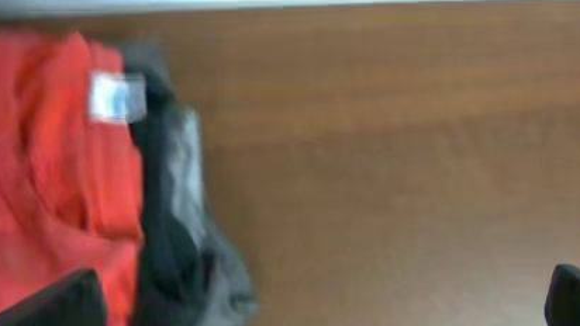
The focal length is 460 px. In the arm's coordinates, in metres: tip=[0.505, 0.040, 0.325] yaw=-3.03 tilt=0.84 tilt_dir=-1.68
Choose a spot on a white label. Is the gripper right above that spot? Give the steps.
White label: at (117, 89)
Spot straight below the gripper: (239, 295)
Error right in the image ≈ -0.097 m
Error up in the image ≈ 0.131 m
Image right, in the arm's axes = (cos(yaw), sin(yaw)) = (cos(-3.03), sin(-3.03)) = (-0.994, -0.111)
Image up, in the arm's axes = (-sin(yaw), cos(yaw)) = (0.111, -0.994)
Move = error right × image right + error up × image up = -0.097 × (-0.994, -0.111) + 0.131 × (0.111, -0.994) = (0.111, -0.119) m
Goal = tip + move = (0.505, 0.040) + (0.111, -0.119) = (0.616, -0.079) m
Distance to move = √(0.111² + (-0.119)²) = 0.163 m
Lined up (within 0.02 m)? 0.163 ≥ 0.02, so no
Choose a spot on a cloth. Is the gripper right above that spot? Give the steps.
Cloth: at (10, 176)
Spot straight below the gripper: (239, 295)
Error right in the image ≈ -0.151 m
Error up in the image ≈ 0.068 m
Image right, in the arm's axes = (cos(yaw), sin(yaw)) = (cos(-3.03), sin(-3.03)) = (-0.994, -0.111)
Image up, in the arm's axes = (-sin(yaw), cos(yaw)) = (0.111, -0.994)
Move = error right × image right + error up × image up = -0.151 × (-0.994, -0.111) + 0.068 × (0.111, -0.994) = (0.158, -0.051) m
Goal = tip + move = (0.505, 0.040) + (0.158, -0.051) = (0.663, -0.011) m
Distance to move = √(0.158² + (-0.051)²) = 0.166 m
Lined up (within 0.02 m)? 0.166 ≥ 0.02, so no
